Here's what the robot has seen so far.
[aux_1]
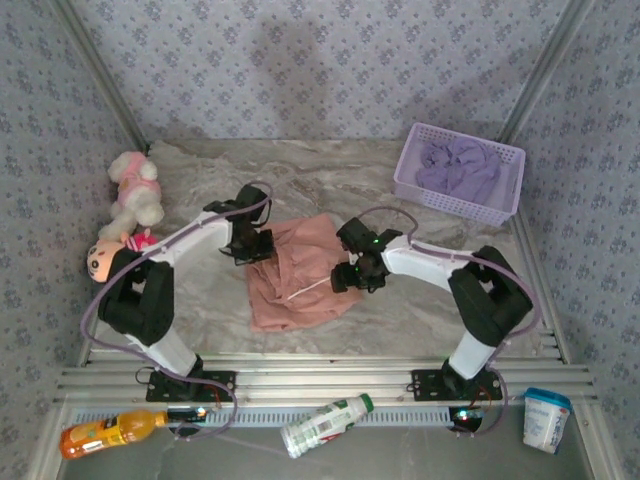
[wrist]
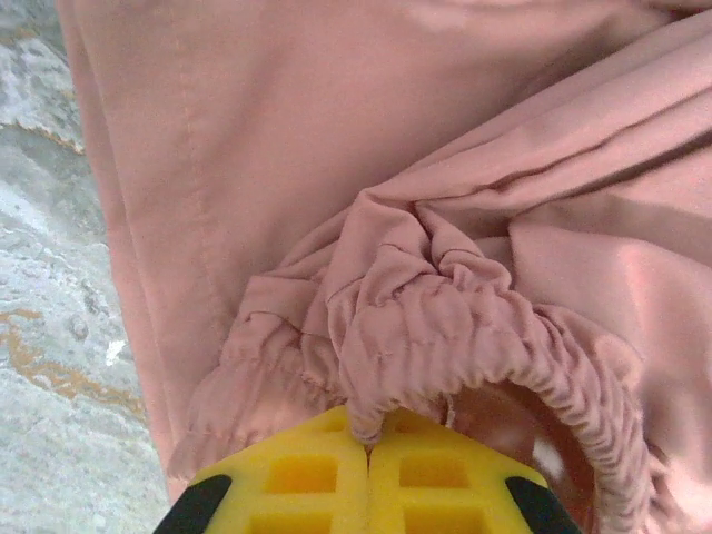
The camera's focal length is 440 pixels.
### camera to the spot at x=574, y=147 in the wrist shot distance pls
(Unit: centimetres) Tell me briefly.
Looks like 10.2 cm.

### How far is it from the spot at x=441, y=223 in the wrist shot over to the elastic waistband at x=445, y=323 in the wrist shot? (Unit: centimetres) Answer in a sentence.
My estimate is 3.5 cm.

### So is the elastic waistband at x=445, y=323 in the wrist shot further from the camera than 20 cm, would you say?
No

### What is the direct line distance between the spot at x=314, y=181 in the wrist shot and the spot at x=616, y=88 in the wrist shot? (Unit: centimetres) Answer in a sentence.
I get 7.6 cm.

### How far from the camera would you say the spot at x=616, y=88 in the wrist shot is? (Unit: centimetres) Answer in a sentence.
The depth is 9.8 cm.

